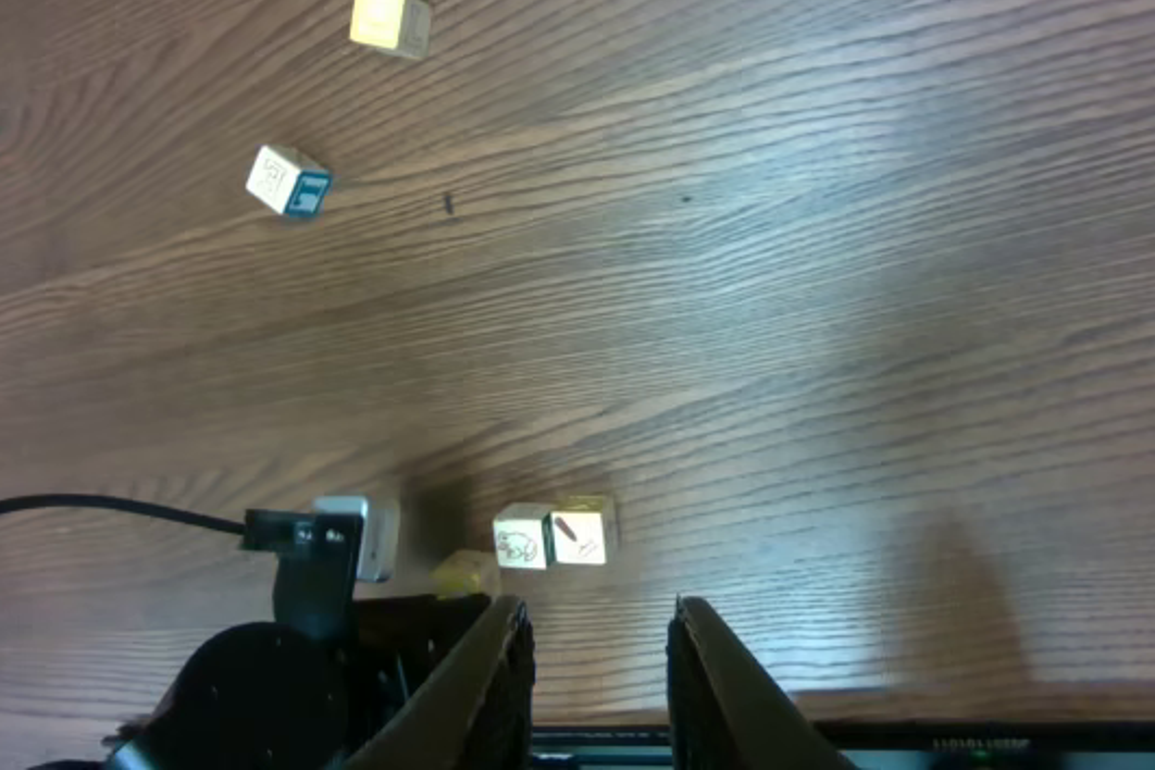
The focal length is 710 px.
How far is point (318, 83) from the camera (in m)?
0.427
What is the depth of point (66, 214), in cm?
50.9
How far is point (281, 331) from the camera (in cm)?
47.0
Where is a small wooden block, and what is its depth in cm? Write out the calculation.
Position in the image: (523, 520)
Edges: (522, 566), (524, 503)
Span in pixels = √((524 - 522)² + (566 - 503)²) = 63 px
Real span ≈ 3.6 cm
Depth = focal length · real span / span in pixels = 710 · 3.6 / 63 = 40.6 cm
